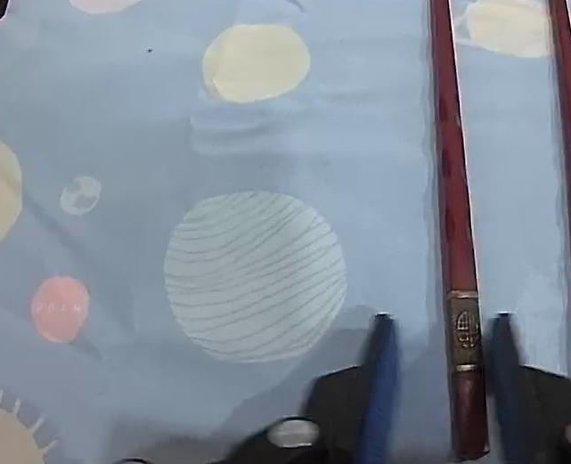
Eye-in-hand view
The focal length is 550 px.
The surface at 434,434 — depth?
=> 11.8 centimetres
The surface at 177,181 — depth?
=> 15.7 centimetres
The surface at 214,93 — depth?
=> 16.9 centimetres
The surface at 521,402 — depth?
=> 8.4 centimetres
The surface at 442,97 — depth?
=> 15.6 centimetres
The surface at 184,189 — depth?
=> 15.5 centimetres
